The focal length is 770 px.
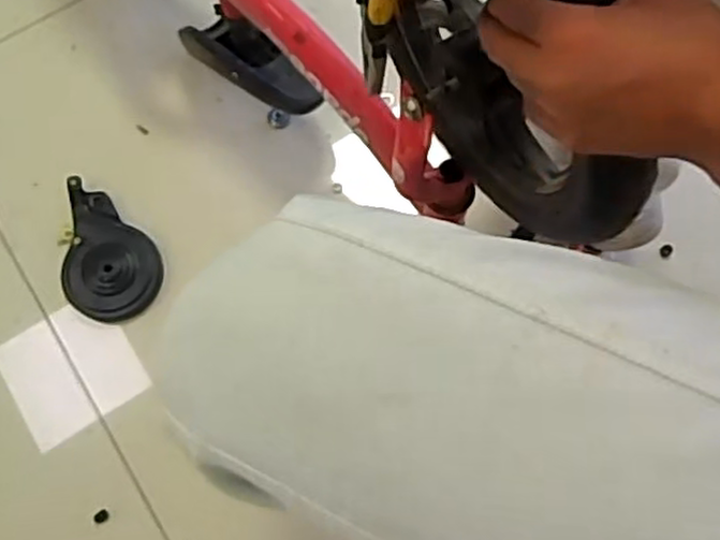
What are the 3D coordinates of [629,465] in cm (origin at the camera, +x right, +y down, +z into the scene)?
(8.5, 6.1, 24.5)

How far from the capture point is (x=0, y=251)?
0.87 m

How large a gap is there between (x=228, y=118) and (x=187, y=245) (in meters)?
0.16

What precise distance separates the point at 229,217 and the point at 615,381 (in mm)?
684

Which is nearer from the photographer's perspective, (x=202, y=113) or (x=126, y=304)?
(x=126, y=304)

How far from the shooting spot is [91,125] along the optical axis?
905mm

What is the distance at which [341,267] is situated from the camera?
26.5 centimetres

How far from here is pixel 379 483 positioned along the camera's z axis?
255 mm

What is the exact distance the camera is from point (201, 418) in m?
0.27

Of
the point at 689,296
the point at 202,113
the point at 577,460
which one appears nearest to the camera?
the point at 577,460

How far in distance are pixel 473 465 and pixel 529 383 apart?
0.103 ft

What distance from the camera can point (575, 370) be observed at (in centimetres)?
25.2

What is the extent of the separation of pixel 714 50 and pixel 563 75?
62mm

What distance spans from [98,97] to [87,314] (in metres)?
0.27

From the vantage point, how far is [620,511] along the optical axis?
0.24 m

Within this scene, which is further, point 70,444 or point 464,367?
point 70,444

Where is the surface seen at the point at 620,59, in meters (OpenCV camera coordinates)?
(0.113, -0.091, 0.325)

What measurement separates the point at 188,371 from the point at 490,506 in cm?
11.1

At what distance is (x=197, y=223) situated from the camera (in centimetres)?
88.4

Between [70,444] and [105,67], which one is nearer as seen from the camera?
[70,444]

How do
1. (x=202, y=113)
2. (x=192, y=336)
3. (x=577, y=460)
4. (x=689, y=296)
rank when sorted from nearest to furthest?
(x=577, y=460)
(x=192, y=336)
(x=689, y=296)
(x=202, y=113)

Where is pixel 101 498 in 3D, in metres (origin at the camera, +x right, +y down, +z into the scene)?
(-0.261, 0.229, 0.794)

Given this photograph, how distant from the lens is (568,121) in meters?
0.36
